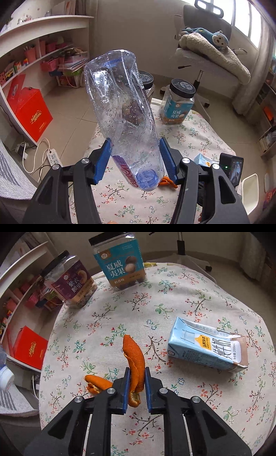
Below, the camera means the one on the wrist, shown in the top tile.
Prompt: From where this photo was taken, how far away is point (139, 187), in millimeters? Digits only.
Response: 116

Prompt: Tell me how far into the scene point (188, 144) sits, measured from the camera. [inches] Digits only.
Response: 13.4

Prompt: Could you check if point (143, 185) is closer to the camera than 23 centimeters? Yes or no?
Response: Yes.

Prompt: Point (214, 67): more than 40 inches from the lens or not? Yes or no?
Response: No.

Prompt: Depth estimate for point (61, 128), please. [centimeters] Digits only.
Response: 62.7

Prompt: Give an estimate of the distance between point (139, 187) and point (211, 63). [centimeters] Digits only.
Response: 65.9

